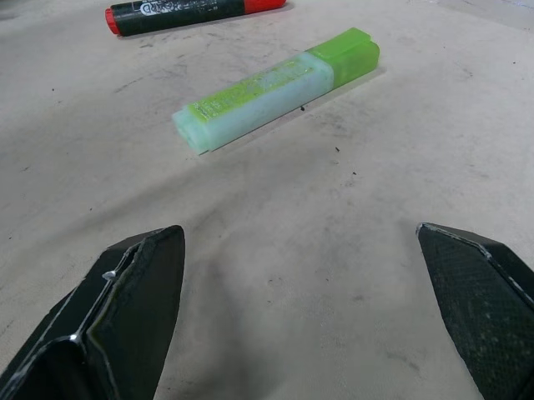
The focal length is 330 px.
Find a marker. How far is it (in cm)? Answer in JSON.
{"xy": [225, 116], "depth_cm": 14.1}
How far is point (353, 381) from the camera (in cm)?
8.3
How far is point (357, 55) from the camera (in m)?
0.165
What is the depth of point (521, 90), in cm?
15.8
